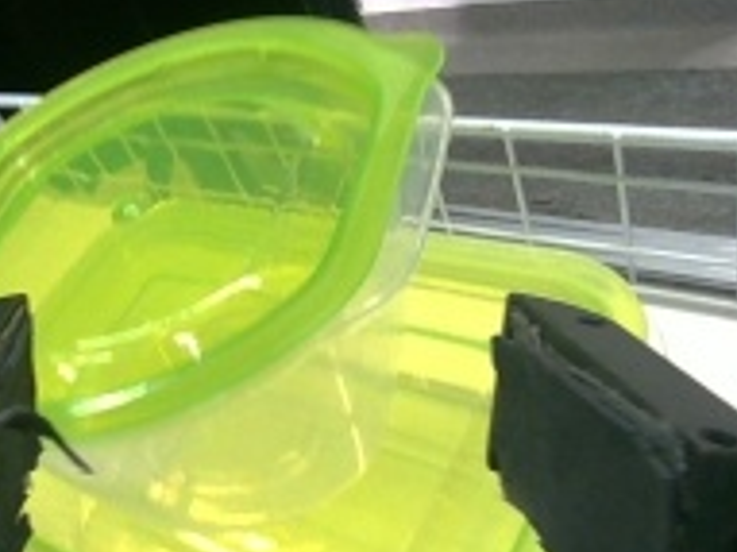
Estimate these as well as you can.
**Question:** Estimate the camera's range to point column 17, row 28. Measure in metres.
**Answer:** 1.33 meters

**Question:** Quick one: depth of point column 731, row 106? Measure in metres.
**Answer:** 1.55 meters

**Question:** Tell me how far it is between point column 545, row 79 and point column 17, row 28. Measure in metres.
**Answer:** 1.00 meters

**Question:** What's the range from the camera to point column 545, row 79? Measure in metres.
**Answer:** 1.74 meters

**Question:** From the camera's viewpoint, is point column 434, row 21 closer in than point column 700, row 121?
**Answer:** no

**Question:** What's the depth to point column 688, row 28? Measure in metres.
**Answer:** 1.71 meters

